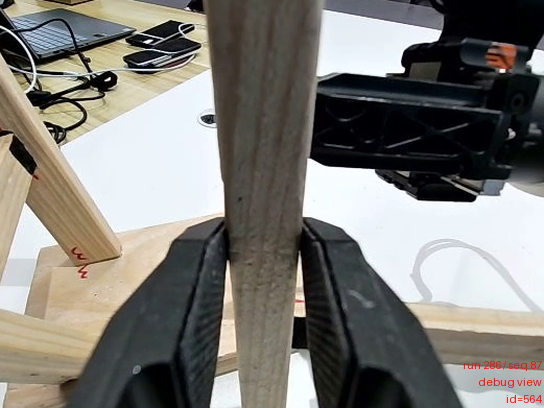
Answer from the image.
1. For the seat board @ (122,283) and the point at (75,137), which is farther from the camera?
point at (75,137)
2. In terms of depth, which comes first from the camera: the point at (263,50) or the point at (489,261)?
point at (263,50)
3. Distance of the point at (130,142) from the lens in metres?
0.440
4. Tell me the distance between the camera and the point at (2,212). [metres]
0.159
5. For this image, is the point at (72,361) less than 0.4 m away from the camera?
yep
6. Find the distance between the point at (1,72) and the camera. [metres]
0.168
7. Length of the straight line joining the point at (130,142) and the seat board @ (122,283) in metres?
0.252
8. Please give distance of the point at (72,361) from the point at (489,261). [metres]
0.358
